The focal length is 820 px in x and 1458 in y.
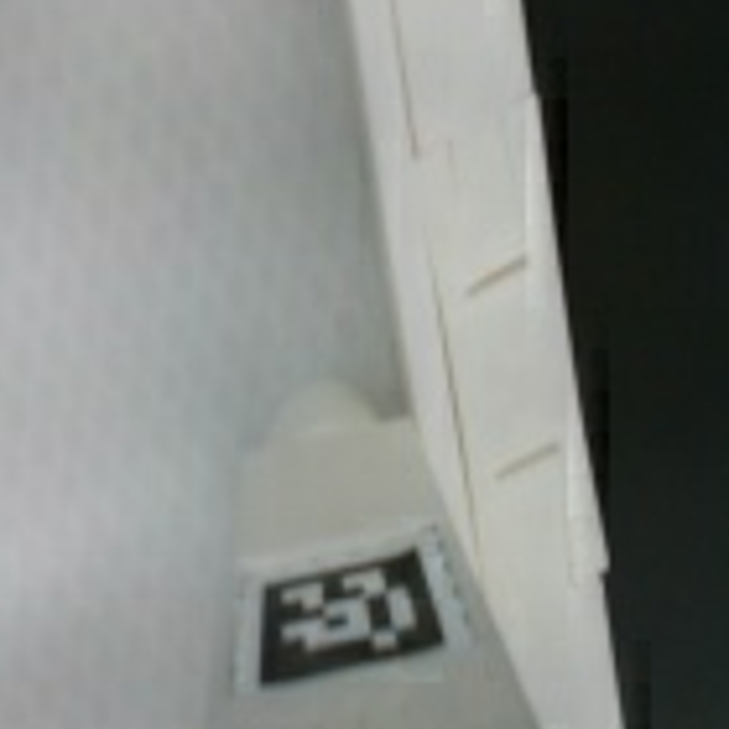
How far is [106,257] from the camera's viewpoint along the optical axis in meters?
0.167

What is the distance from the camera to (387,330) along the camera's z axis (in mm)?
172

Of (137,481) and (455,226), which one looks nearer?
(455,226)

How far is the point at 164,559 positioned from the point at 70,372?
0.097 ft

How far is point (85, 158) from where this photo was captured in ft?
0.541

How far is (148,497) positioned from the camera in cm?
17.2

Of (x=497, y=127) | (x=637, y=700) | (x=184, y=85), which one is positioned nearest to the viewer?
(x=497, y=127)

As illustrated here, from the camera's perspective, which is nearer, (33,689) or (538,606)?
(538,606)

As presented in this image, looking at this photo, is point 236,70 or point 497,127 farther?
point 236,70

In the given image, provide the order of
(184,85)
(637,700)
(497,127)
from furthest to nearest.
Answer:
(637,700) > (184,85) > (497,127)

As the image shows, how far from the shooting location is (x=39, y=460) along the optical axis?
0.558ft

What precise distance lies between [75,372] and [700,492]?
134 mm

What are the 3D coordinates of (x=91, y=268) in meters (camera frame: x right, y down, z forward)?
(-0.056, -0.011, 0.167)

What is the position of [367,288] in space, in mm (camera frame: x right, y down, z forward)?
(1, -9, 171)

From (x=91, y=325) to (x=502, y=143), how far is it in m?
0.085

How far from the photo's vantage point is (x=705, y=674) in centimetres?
18.7

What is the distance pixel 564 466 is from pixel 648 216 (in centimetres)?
4.4

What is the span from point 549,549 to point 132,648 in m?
0.089

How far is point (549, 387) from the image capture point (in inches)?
5.86

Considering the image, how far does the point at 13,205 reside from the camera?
0.540 ft

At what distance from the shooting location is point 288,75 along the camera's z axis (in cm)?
16.6

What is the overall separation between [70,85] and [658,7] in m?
0.119

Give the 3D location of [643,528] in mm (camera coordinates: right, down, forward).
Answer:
(61, 20, 182)
